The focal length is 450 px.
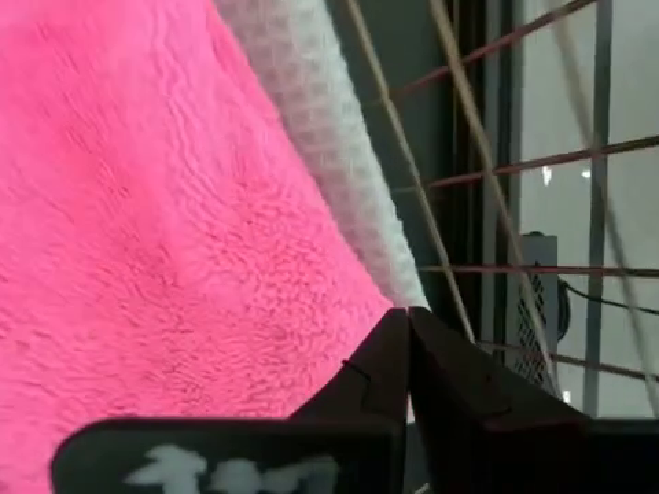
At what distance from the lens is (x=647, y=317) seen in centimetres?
143.0

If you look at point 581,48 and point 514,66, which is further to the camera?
point 581,48

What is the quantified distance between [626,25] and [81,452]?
1.790 meters

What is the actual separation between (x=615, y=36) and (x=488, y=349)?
157.9cm

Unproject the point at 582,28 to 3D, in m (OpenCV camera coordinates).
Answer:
(0.769, -0.665, 1.292)

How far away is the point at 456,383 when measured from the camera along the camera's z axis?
6.6 cm

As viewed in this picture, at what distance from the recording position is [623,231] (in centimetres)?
138.2

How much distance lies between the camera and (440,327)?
0.090 m

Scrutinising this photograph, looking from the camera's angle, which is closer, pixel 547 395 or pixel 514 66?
pixel 547 395

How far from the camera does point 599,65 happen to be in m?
1.317

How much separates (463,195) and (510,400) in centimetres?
14.7

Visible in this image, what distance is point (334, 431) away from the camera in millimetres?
35

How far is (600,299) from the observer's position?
1329mm

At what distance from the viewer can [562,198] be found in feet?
4.189

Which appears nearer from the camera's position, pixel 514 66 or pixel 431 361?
pixel 431 361

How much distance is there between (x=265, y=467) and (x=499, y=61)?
0.626ft

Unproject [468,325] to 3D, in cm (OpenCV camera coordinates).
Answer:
(6.3, 3.6, 19.7)

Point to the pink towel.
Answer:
(126, 206)
